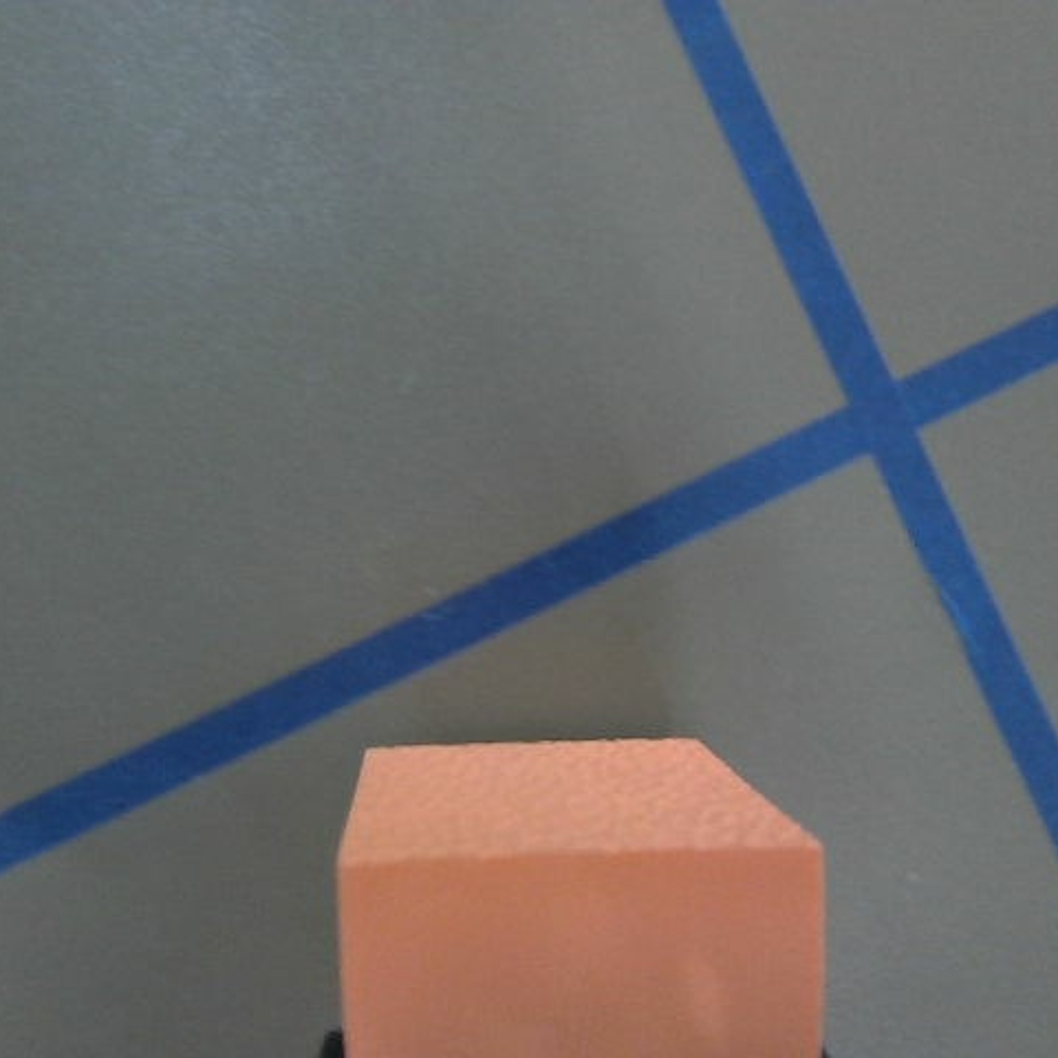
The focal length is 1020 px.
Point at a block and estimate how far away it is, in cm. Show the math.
Location: (554, 898)
Edges: (340, 898), (823, 898)
Span in pixels = 823 - 340 = 483 px
Actual span: about 6.4 cm
Depth = focal length * actual span / span in pixels = 1020 * 6.4 / 483 = 13.5 cm
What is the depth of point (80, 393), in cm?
21.4
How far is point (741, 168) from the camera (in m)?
0.216
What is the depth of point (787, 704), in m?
0.215
